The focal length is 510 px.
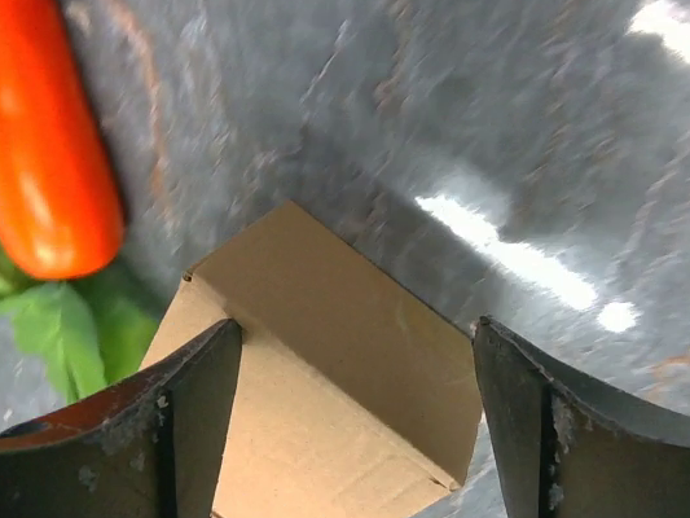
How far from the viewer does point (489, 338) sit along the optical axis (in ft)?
0.423

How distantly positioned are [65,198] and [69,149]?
1.8 centimetres

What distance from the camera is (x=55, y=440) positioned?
0.068 m

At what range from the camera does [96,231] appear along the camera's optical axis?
20.3cm

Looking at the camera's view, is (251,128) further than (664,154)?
Yes

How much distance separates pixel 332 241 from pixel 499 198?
6.2cm

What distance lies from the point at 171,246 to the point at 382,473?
136mm

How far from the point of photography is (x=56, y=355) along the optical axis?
0.815 ft

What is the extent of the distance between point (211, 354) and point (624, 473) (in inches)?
3.51

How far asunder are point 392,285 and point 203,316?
7.1cm

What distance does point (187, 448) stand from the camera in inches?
4.04

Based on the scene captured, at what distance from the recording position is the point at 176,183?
210mm

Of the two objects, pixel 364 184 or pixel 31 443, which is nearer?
pixel 31 443

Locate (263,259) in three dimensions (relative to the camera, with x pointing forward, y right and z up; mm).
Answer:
(164, -26, 0)

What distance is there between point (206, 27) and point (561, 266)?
144 millimetres

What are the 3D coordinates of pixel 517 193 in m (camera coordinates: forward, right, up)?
(0.161, 0.055, 0.021)

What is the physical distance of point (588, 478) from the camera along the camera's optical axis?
0.242 ft

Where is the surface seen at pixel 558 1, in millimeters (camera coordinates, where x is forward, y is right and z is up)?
(133, 57, 68)

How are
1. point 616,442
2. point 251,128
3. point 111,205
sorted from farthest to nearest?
point 111,205, point 251,128, point 616,442

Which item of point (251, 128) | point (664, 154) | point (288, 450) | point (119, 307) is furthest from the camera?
point (119, 307)

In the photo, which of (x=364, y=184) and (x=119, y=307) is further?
(x=119, y=307)

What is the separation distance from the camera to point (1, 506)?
5.2cm

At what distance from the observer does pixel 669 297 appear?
15.9cm
